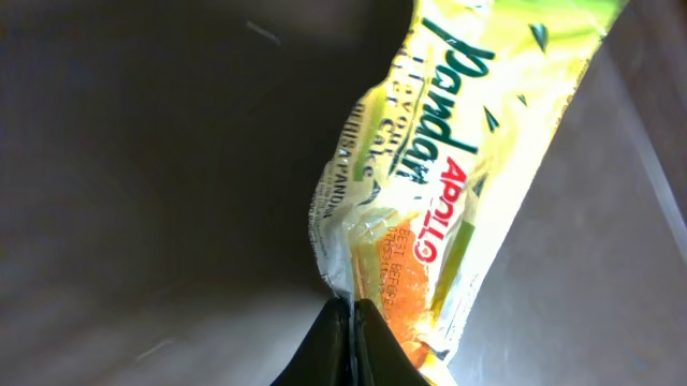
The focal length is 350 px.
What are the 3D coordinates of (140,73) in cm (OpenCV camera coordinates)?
(-6.1, -3.5, 10.2)

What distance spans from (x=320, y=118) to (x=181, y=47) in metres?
0.046

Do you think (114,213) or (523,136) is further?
(523,136)

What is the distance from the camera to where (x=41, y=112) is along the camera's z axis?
0.099 meters

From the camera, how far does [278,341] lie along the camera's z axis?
0.365 ft

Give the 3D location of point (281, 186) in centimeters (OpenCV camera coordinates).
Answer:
(-2.0, -0.2, 10.9)

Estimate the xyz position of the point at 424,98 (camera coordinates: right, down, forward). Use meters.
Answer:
(0.026, -0.032, 0.117)

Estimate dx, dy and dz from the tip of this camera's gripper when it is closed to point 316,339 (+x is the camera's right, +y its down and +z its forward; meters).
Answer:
(-0.005, -0.004, -0.026)

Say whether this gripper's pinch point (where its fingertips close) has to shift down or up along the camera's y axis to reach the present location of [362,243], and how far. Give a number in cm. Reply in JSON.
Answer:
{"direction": "up", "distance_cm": 1.8}

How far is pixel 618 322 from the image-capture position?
12.8cm

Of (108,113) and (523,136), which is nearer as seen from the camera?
(108,113)

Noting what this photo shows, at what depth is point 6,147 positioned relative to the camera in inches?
3.87

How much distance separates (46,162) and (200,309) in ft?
0.202

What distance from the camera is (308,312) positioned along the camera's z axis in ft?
0.368

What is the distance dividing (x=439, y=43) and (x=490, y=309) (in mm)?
93

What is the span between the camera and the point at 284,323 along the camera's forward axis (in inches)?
4.38

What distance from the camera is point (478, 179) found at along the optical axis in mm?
122

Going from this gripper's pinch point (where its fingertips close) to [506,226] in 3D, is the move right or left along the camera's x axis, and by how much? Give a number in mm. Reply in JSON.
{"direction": "right", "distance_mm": 57}

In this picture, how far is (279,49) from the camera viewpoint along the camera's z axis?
107 millimetres

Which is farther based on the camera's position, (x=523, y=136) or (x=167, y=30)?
(x=523, y=136)

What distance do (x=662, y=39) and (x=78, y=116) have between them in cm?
19.4

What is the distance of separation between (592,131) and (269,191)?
0.113 meters

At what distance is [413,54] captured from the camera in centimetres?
11.5

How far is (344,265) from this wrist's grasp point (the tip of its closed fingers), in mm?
17

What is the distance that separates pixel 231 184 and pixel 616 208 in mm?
135
